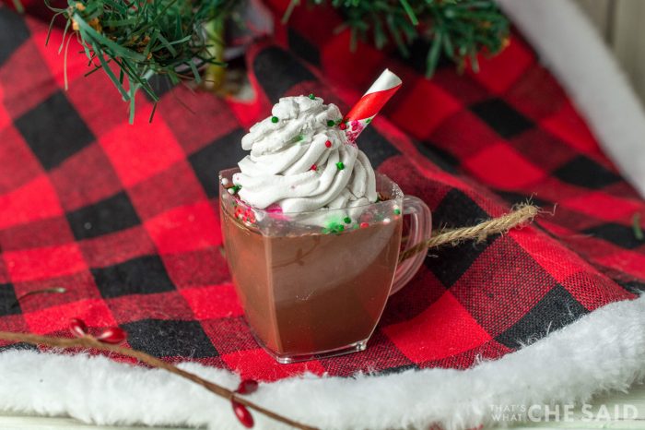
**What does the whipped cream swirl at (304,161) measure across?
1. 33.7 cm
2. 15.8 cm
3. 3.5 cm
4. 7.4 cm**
3.

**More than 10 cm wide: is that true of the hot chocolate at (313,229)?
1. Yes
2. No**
2.

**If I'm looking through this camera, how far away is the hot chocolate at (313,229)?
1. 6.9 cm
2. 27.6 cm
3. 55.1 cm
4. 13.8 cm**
2.

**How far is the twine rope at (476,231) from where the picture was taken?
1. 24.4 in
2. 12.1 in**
2.

